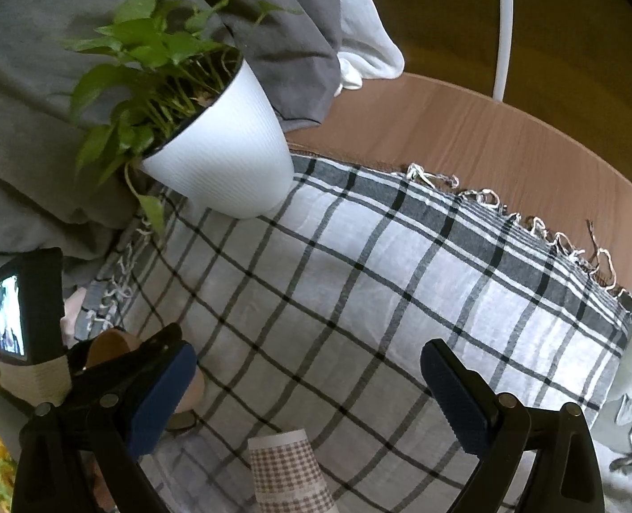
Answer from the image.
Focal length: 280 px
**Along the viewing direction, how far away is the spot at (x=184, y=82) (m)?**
0.185

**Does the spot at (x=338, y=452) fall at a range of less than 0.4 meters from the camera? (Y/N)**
Y

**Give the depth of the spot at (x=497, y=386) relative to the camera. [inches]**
7.0

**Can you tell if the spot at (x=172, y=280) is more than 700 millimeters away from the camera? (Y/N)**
N

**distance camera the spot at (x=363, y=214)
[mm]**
269

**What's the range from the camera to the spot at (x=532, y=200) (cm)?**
21.7

